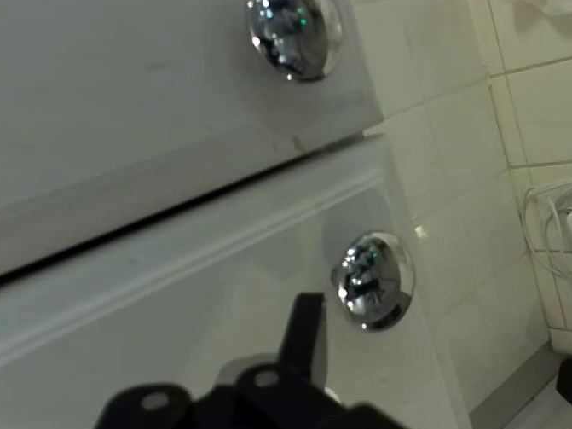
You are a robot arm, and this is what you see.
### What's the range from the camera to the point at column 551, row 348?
30.7 inches

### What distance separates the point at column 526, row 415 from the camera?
28.3 inches

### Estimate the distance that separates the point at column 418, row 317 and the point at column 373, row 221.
1.6 inches

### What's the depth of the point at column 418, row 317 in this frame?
8.7 inches

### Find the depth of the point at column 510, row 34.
26.1 inches

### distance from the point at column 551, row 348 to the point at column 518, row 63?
14.7 inches

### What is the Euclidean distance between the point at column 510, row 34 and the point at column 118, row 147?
23.8 inches

